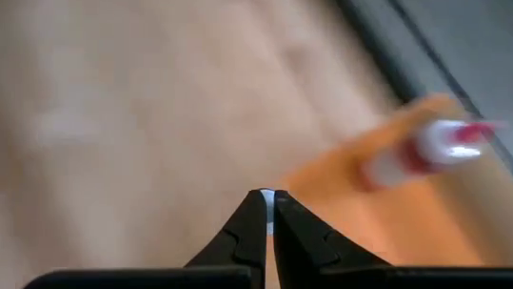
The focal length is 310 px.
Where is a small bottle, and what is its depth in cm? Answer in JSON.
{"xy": [446, 143], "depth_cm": 20.0}
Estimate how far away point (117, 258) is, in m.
0.219
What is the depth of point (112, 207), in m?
0.228
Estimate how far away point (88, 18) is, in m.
0.272
